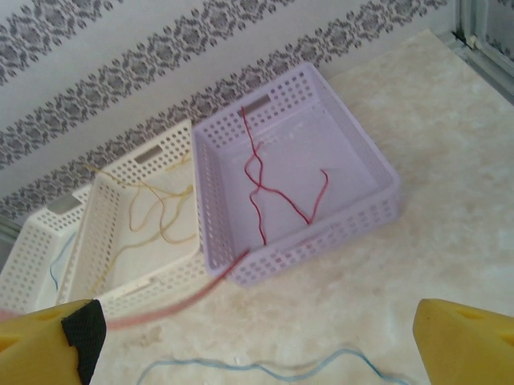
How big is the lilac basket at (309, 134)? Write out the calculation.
True size ≈ 25.4 cm
Edge pixels: (199, 216), (365, 133)
Size in pixels = sqrt((365 - 199)^2 + (216 - 133)^2) = 186 px
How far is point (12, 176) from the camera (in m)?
0.768
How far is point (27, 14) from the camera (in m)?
0.517
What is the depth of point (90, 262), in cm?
56.3
